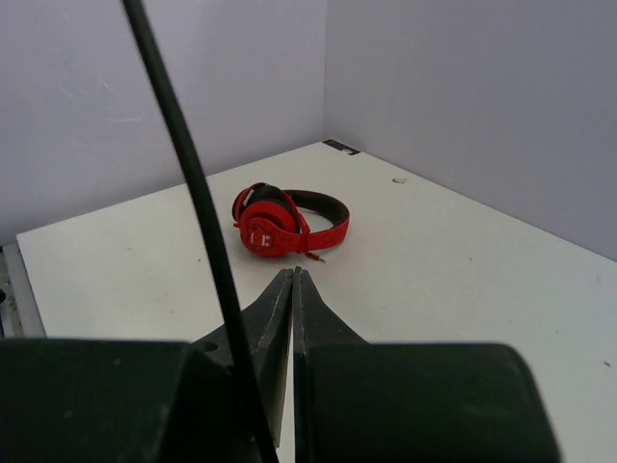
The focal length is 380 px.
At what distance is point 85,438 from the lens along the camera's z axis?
2.9 centimetres

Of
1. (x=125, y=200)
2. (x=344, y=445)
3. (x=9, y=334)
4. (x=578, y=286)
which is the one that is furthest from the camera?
(x=125, y=200)

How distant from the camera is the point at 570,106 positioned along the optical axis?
545 mm

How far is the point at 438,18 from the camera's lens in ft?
2.12

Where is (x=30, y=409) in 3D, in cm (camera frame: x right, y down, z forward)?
(-2.2, 1.4, 3.0)

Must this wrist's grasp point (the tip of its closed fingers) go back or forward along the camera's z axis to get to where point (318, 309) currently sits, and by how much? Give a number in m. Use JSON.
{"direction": "back", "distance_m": 0.048}

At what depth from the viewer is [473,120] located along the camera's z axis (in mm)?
668

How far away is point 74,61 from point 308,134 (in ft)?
1.72

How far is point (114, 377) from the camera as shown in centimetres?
3.1

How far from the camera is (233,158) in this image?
85.2cm

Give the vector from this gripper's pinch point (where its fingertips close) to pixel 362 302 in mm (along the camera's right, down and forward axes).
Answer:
(78, 69, 348)

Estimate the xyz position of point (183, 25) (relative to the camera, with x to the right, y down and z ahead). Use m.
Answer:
(-0.222, -0.375, 0.663)

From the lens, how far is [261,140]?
0.88m

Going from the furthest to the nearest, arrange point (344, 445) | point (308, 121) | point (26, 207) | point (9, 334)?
point (308, 121)
point (26, 207)
point (9, 334)
point (344, 445)

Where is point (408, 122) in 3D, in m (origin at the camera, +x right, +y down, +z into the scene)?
(0.205, -0.236, 0.778)

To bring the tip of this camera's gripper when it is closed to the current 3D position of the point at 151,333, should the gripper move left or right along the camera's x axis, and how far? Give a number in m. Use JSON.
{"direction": "left", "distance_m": 0.183}

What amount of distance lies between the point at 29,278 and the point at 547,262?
0.76 metres

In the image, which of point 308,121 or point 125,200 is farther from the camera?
point 308,121

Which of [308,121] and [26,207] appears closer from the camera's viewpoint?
[26,207]

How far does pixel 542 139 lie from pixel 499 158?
7.6 cm

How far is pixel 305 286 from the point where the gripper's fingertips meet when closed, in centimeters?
2.8

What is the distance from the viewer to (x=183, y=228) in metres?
0.64

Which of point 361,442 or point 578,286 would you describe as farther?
point 578,286

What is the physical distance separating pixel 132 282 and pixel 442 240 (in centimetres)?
47.6

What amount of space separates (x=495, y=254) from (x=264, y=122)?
0.56 m

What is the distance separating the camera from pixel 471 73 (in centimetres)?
63.9

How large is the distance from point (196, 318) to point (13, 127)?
429 mm
